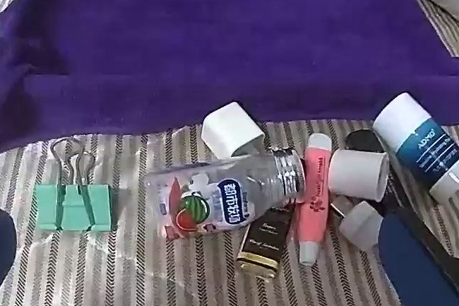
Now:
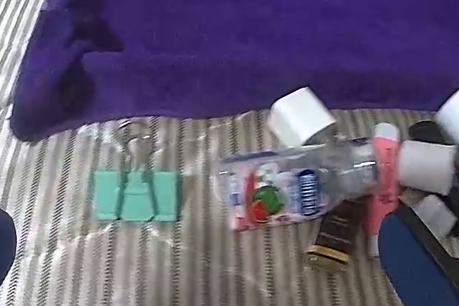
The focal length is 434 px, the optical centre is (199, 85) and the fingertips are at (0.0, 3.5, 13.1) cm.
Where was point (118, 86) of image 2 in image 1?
[60, 107]
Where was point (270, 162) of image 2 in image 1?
[201, 172]
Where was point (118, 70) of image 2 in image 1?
[60, 91]
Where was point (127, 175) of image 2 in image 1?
[64, 188]
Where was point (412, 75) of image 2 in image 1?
[355, 85]
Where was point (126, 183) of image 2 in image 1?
[63, 196]
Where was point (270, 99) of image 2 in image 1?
[203, 114]
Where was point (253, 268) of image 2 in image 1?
[184, 274]
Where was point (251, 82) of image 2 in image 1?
[189, 98]
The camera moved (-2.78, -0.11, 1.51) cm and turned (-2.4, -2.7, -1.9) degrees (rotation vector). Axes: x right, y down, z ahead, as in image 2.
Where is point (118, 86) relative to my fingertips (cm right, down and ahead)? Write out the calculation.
In image 1: (60, 107)
Lens distortion: too large to triangulate
Depth by eye ~ 24.6 cm
Right of the camera = (x - centre x) * depth / focal length = (118 - 199) * 24.6 / 434 = -4.6 cm
Down from the camera = (y - centre y) * depth / focal length = (86 - 85) * 24.6 / 434 = 0.1 cm
Offset = (right, down, depth) - fingertips = (-4.6, 0.1, 24.6) - (0.0, 3.5, 13.1) = (-4.6, -3.4, 11.5) cm
Between the fingers? no
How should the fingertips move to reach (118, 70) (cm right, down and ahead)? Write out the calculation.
In image 1: (60, 91)
Lens distortion: too large to triangulate
Depth by eye ~ 23.9 cm
Right of the camera = (x - centre x) * depth / focal length = (118 - 199) * 23.9 / 434 = -4.5 cm
Down from the camera = (y - centre y) * depth / focal length = (70 - 85) * 23.9 / 434 = -0.8 cm
Offset = (right, down, depth) - fingertips = (-4.5, -0.8, 23.9) - (0.0, 3.5, 13.1) = (-4.5, -4.3, 10.8) cm
Between the fingers? no
